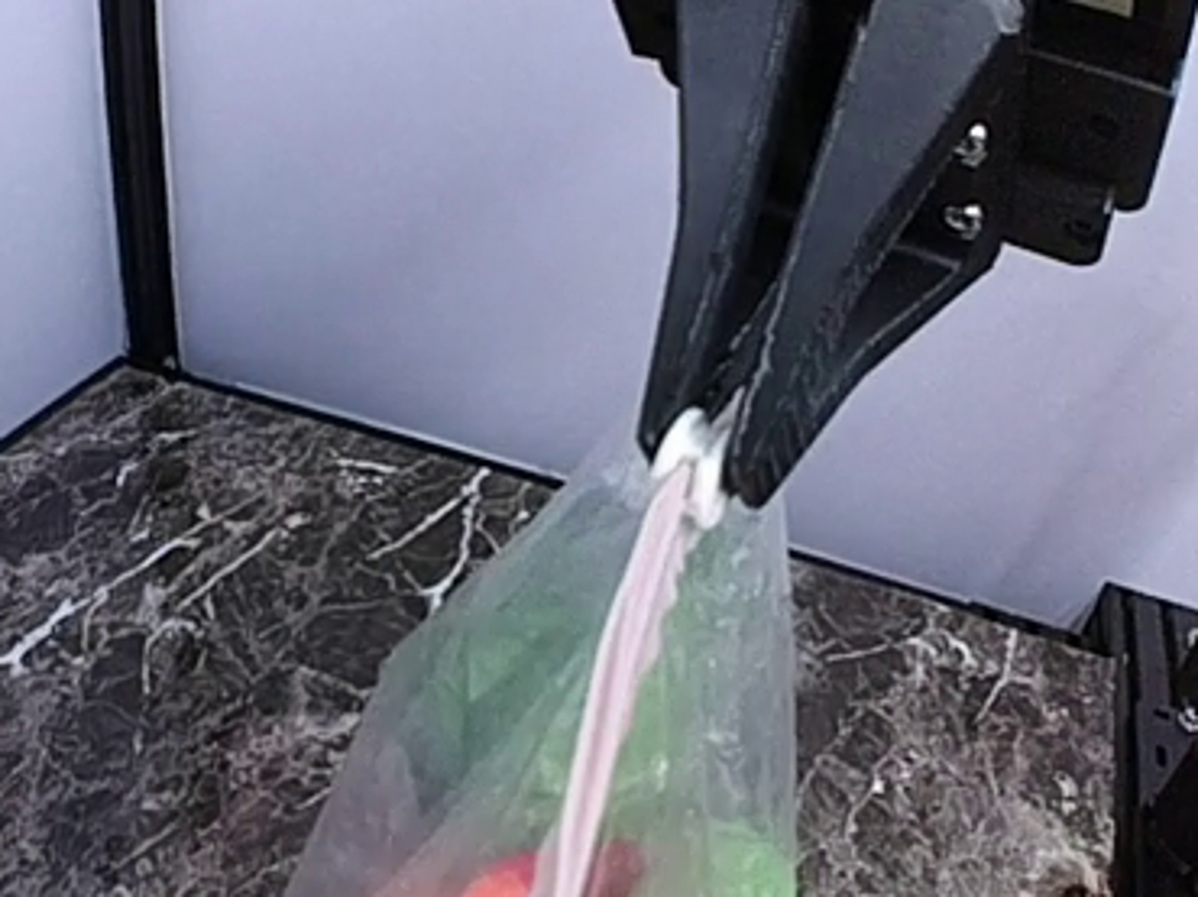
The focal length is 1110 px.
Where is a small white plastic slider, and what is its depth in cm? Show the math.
Location: (697, 445)
Edge pixels: (668, 433), (723, 488)
Size in pixels = √((723 − 668)² + (488 − 433)²) = 78 px
Physical size ≈ 1.1 cm
Depth = focal length × physical size / size in pixels = 1110 × 1.1 / 78 = 15.7 cm
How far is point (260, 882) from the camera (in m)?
0.452
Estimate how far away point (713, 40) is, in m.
0.154
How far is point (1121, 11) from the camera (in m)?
0.136
